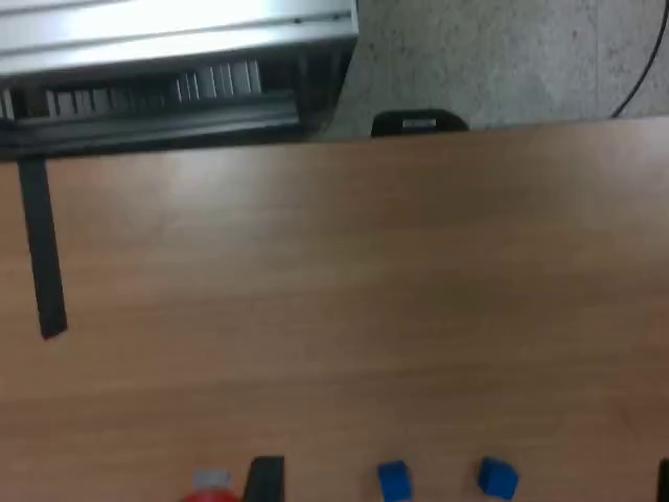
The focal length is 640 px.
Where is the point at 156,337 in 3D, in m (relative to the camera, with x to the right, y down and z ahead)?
(-0.157, 0.075, 0.569)

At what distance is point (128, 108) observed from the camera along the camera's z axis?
110.5 cm

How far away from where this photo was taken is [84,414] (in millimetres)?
574

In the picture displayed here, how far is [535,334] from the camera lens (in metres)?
0.578

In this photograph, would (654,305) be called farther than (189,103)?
No

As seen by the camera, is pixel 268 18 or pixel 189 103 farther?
pixel 189 103

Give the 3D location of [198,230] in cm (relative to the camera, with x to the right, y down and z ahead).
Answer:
(-11.9, -2.0, 56.0)

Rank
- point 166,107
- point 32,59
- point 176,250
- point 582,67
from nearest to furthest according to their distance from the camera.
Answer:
point 32,59
point 176,250
point 166,107
point 582,67

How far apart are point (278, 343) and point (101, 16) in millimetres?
299

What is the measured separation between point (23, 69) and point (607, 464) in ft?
1.952

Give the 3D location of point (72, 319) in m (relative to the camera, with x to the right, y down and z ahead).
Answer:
(-0.229, 0.058, 0.565)

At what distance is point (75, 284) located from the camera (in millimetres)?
562

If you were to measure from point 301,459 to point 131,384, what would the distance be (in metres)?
0.167

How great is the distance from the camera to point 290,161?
0.556m

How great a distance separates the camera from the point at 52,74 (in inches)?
19.06

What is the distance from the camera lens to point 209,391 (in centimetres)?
57.5

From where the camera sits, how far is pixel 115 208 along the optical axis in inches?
21.87

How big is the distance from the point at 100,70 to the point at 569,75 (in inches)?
40.42

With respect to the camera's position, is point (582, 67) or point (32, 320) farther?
point (582, 67)

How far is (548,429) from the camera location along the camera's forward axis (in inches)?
23.15

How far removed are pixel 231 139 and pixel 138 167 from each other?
26.12 inches

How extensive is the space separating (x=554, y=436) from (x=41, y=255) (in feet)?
1.592

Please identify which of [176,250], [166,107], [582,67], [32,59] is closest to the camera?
[32,59]
